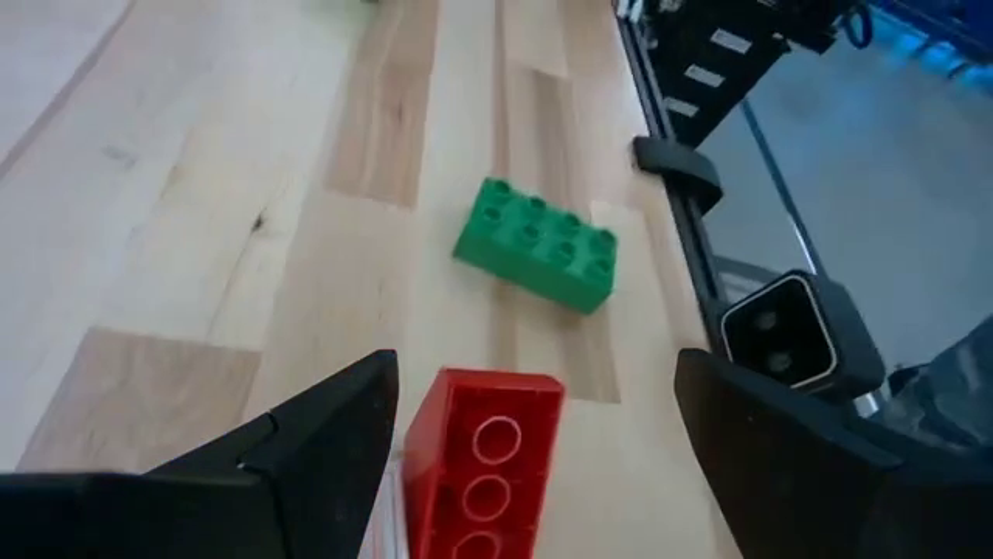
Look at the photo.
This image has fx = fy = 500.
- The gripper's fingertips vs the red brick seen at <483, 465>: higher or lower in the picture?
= higher
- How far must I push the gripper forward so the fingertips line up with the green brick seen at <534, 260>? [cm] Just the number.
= 9.4
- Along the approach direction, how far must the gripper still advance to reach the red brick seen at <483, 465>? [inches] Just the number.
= 0.3
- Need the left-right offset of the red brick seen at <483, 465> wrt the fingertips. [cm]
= left 1.4
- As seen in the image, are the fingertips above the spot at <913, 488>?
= yes
